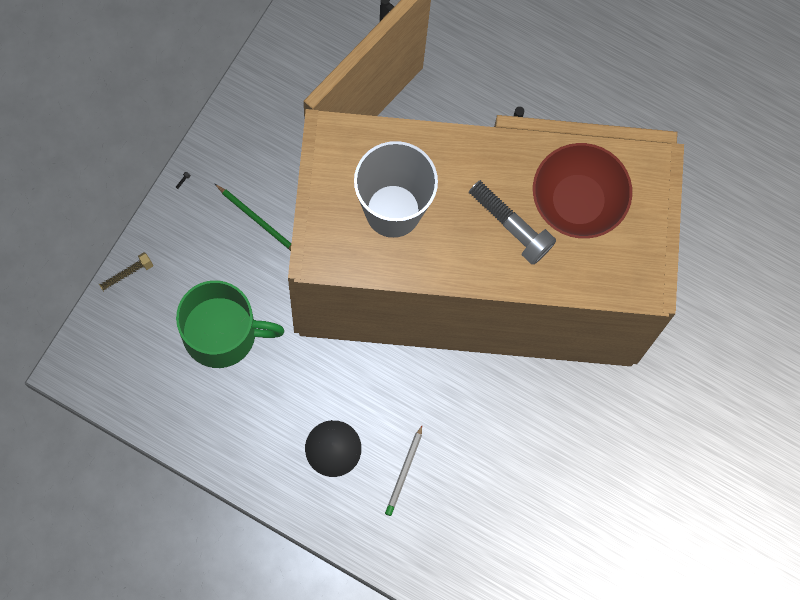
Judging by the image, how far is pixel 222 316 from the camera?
2192 mm

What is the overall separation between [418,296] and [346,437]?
234 millimetres

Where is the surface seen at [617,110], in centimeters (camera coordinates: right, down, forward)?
(27.4, -23.8, 227.7)

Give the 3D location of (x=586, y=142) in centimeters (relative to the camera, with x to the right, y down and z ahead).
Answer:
(20.5, -17.3, 199.0)

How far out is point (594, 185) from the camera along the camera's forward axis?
1974mm

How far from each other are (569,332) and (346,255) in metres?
0.284

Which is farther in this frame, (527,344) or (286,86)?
(286,86)

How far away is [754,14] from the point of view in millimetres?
2315

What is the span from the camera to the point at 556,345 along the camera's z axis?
212.3cm

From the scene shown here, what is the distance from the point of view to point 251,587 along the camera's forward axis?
3.003m

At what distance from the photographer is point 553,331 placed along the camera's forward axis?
2057mm

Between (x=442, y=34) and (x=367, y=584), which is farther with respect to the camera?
(x=442, y=34)

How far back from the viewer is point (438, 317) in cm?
204.0

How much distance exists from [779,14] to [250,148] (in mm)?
697

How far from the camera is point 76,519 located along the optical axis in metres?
3.021

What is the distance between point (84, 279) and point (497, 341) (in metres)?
1.195

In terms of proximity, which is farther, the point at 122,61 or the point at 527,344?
the point at 122,61

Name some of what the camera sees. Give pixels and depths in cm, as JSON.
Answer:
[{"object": "ball", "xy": [333, 448], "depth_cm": 209.4}, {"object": "pencil", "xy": [404, 472], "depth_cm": 214.9}]
